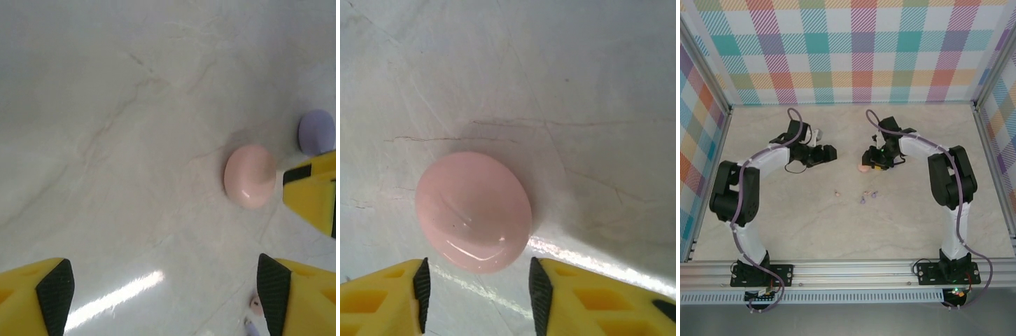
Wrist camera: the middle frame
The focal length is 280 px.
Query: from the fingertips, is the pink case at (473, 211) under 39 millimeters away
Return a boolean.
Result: true
